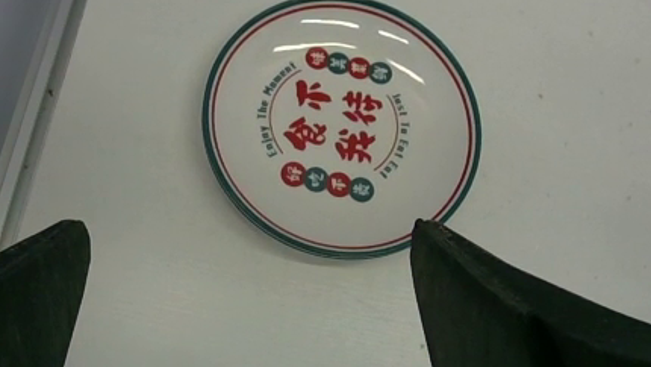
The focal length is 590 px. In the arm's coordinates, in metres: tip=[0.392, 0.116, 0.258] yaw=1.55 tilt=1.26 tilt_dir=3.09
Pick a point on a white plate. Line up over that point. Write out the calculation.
White plate: pixel (342, 126)
Going straight down, the gripper lands at: (224, 336)
Offset right in the image ≈ 0.082 m
Offset up in the image ≈ 0.146 m
Image right, in the arm's axes = (cos(yaw), sin(yaw)) = (cos(1.55), sin(1.55)) = (0.021, 1.000)
Image up, in the arm's axes = (-sin(yaw), cos(yaw)) = (-1.000, 0.021)
Move = offset right × image right + offset up × image up = 0.082 × (0.021, 1.000) + 0.146 × (-1.000, 0.021) = (-0.144, 0.085) m
Target = tip + move = (0.392, 0.116) + (-0.144, 0.085) = (0.248, 0.201) m
Distance to move = √((-0.144)² + 0.085²) = 0.167 m
Lined up to begin with (within 0.02 m)? 0.167 ≥ 0.02, so no
